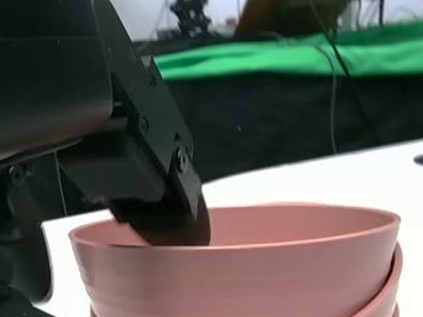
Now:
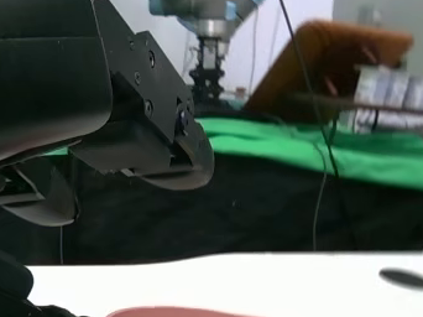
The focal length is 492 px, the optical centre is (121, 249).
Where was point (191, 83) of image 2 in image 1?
[175, 21]
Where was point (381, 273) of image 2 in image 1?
[416, 160]
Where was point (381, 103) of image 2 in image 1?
out of view
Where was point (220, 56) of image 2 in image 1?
out of view
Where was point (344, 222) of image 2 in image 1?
[365, 125]
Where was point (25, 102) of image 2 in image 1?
on the gripper
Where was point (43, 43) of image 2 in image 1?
on the gripper
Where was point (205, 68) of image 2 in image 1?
out of view
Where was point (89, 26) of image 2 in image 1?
on the gripper
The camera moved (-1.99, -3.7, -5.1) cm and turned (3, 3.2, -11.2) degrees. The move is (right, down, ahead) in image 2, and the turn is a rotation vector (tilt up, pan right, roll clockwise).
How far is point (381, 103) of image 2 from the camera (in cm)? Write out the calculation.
Match in image 1: out of view, so can't triangulate
Estimated depth ≈ 91.9 cm
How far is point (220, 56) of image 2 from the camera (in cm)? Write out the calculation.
Match in image 1: out of view, so can't triangulate
Estimated depth ≈ 125.8 cm
